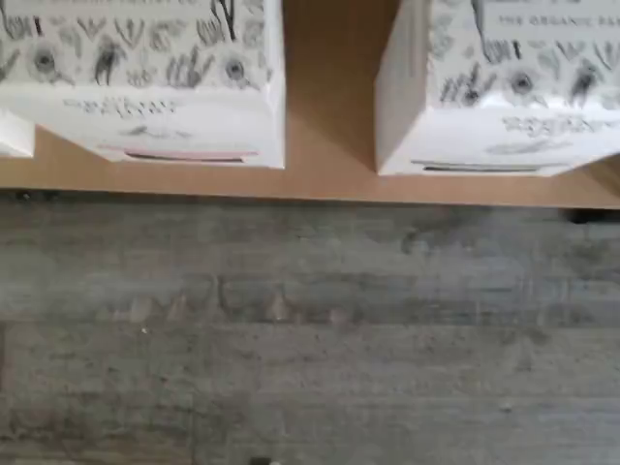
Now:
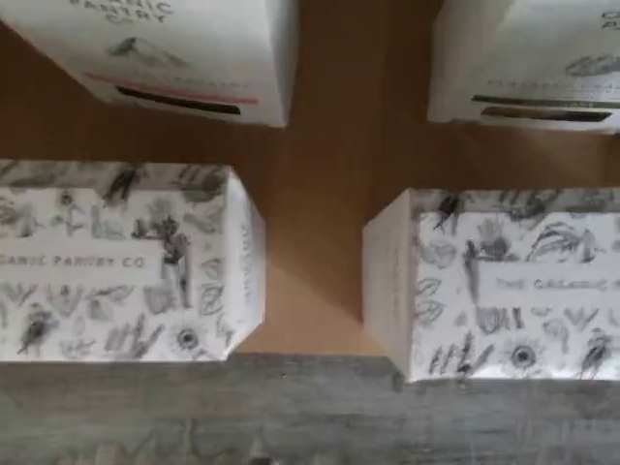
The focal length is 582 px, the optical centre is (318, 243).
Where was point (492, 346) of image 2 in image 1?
[495, 75]
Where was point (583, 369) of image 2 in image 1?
[573, 96]
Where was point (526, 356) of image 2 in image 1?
[524, 83]
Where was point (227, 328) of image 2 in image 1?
[267, 65]
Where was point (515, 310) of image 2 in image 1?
[515, 43]
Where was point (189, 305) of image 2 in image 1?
[235, 38]
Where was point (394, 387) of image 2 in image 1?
[404, 250]
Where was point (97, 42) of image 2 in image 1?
out of view
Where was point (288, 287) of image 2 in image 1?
[308, 138]
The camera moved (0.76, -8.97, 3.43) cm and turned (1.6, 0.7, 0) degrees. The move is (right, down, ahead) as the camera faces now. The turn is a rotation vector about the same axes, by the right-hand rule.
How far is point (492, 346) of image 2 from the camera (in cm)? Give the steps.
Same point in image 1: (495, 75)
Lens distortion: small
With the camera's turn undone = (495, 75) rotated by (-1.6, -0.7, 0) degrees = (486, 93)
Disparity in y = 93 - 346 = -253 px
Pixels from centre = 93 - 243 = -150 px
Depth = (focal length · move down - pixels from centre · move ahead) / disparity = (582 · (-8.97) - (-150) · 3.43) / (-253) = (-5220.54 - (-514.5)) / (-253) = -4706.04 / (-253) = 18.6 cm
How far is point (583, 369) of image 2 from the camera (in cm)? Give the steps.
Same point in image 1: (573, 96)
Lens distortion: small
With the camera's turn undone = (573, 96) rotated by (-1.6, -0.7, 0) degrees = (563, 114)
Disparity in y = 114 - 369 = -255 px
Pixels from centre = 114 - 243 = -129 px
Depth = (focal length · move down - pixels from centre · move ahead) / disparity = (582 · (-8.97) - (-129) · 3.43) / (-255) = (-5220.54 - (-442.47)) / (-255) = -4778.07 / (-255) = 18.7 cm
